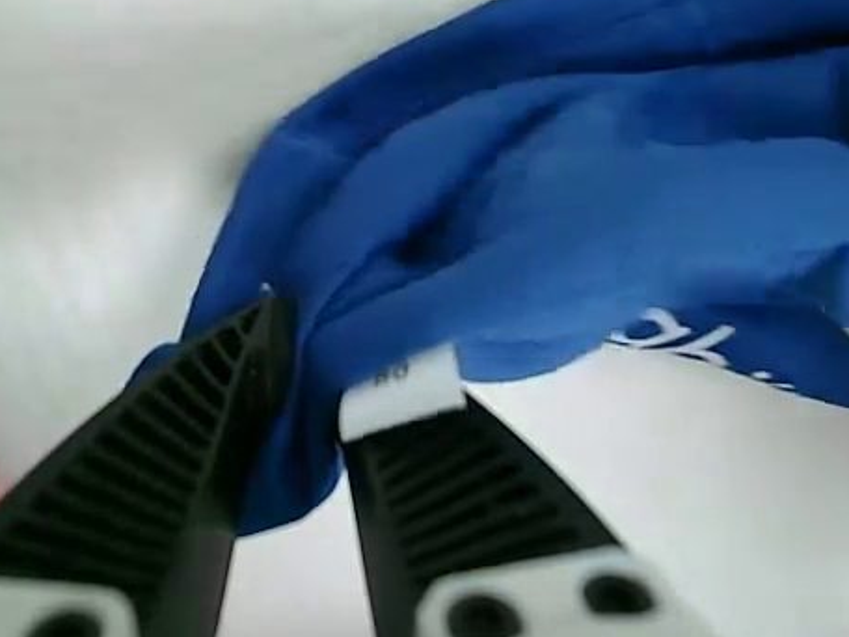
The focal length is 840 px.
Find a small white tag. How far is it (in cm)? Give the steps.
Position in the image: (419, 386)
Opposite edges: (339, 410), (458, 375)
Apparent size = sqrt((458 - 339)^2 + (410 - 375)^2) = 124 px
Actual size ≈ 1.6 cm
Depth = focal length * actual size / apparent size = 840 * 1.6 / 124 = 10.8 cm
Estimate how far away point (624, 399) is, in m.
0.200
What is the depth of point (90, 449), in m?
0.096
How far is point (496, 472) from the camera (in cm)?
9.4
